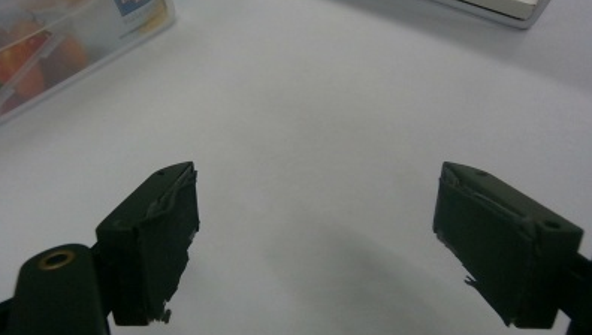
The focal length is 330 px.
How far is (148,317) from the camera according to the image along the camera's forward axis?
65mm

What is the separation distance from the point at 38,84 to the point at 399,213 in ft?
0.690

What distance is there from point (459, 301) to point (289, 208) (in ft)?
0.256

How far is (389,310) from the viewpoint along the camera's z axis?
0.419 feet

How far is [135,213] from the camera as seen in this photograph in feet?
0.215

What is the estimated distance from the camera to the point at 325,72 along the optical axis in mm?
195

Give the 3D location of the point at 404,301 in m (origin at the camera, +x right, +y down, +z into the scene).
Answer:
(0.043, 0.053, 0.130)

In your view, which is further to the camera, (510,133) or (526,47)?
(526,47)

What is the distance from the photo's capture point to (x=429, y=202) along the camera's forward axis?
151 mm

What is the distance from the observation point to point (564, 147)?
16.3 centimetres

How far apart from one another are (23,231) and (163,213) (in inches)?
4.72

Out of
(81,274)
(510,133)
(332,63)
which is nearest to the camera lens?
(81,274)

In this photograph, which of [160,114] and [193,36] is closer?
[160,114]

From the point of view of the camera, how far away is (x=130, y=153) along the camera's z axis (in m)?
0.164

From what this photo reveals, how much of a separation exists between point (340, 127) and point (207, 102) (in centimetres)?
7.6

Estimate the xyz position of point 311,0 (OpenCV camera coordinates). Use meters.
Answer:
(0.011, -0.121, 0.233)

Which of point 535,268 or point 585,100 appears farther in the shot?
point 585,100

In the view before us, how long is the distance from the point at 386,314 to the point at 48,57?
219 mm

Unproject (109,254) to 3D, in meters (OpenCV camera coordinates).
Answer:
(-0.036, 0.017, 0.061)

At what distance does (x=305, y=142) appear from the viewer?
0.552ft

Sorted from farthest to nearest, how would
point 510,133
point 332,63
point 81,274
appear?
1. point 332,63
2. point 510,133
3. point 81,274

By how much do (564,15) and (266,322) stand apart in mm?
261

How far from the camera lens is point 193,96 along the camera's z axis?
0.606 ft
